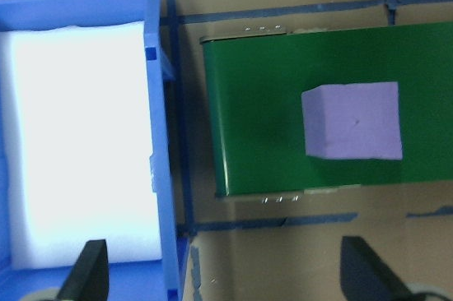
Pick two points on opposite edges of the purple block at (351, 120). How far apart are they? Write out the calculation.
True span: about 6.2 cm
Opposite edges: (350, 83), (353, 158)
Apparent span = sqrt((353 - 350)^2 + (158 - 83)^2) = 75 px
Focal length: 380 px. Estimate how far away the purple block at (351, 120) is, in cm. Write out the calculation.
Distance from the camera = focal length * true span / apparent span = 380 * 6.2 / 75 = 31.4 cm
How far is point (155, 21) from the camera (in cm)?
31.0
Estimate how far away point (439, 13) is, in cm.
41.8
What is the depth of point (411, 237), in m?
0.41
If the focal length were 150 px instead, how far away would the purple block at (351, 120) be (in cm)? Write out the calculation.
Distance from the camera = focal length * true span / apparent span = 150 * 6.2 / 75 = 12.4 cm
